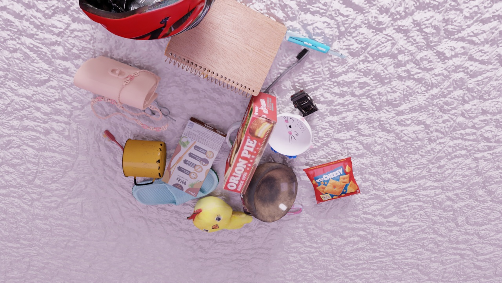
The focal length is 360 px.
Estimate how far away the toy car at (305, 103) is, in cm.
85.3
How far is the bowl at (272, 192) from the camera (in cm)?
97.5
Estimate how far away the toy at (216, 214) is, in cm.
108.3
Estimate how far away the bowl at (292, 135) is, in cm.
89.4
